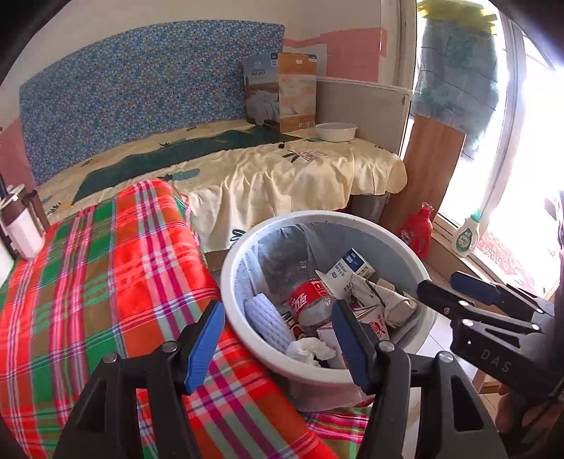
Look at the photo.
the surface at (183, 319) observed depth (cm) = 18
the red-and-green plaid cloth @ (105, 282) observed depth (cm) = 19
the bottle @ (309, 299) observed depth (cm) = 26
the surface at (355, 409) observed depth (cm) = 21
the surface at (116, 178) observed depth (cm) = 66
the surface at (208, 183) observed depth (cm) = 57
